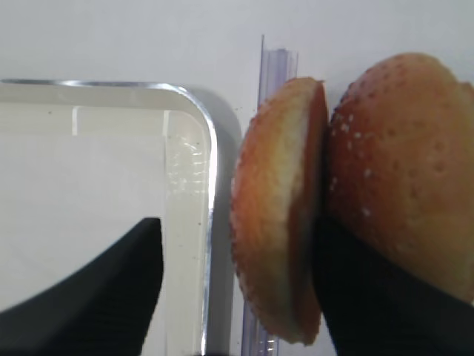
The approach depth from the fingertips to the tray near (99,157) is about 9.1 centimeters.
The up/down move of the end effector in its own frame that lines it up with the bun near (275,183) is 3.0 centimeters up.
